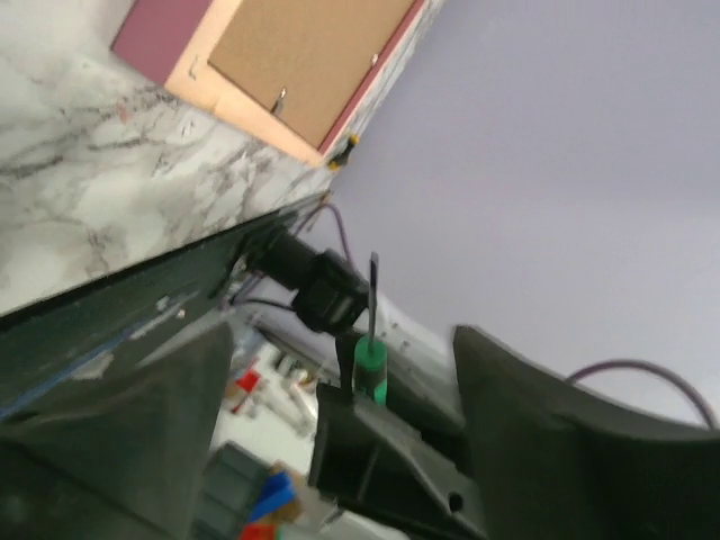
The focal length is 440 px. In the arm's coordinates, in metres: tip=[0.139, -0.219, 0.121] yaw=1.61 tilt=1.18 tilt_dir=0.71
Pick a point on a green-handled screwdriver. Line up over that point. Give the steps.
Green-handled screwdriver: at (371, 351)
Where the gripper would land: (60, 146)
Error right in the picture ≈ -0.002 m
Error up in the picture ≈ -0.006 m
Picture right, in the arm's axes = (cos(yaw), sin(yaw)) = (cos(1.61), sin(1.61)) = (-0.039, 0.999)
Picture up, in the arm's axes = (-sin(yaw), cos(yaw)) = (-0.999, -0.039)
Move = error right × picture right + error up × picture up = -0.002 × (-0.039, 0.999) + (-0.006) × (-0.999, -0.039) = (0.006, -0.002) m
New position = tip + move = (0.139, -0.219) + (0.006, -0.002) = (0.145, -0.221) m
Distance to move = √(0.006² + (-0.002)²) = 0.006 m
Lined up before moving (within 0.02 m)? 0.006 < 0.02, so yes
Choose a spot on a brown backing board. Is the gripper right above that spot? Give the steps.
Brown backing board: at (308, 47)
Where the gripper would land: (60, 146)
Error right in the picture ≈ 0.100 m
Error up in the picture ≈ -0.119 m (as if seen from straight overhead; perspective puts the point's pixel above the landing spot)
Picture right, in the arm's axes = (cos(yaw), sin(yaw)) = (cos(1.61), sin(1.61)) = (-0.039, 0.999)
Picture up, in the arm's axes = (-sin(yaw), cos(yaw)) = (-0.999, -0.039)
Move = error right × picture right + error up × picture up = 0.100 × (-0.039, 0.999) + (-0.119) × (-0.999, -0.039) = (0.115, 0.105) m
New position = tip + move = (0.139, -0.219) + (0.115, 0.105) = (0.254, -0.114) m
Distance to move = √(0.115² + 0.105²) = 0.156 m
Lined up (within 0.02 m)? 0.156 ≥ 0.02, so no
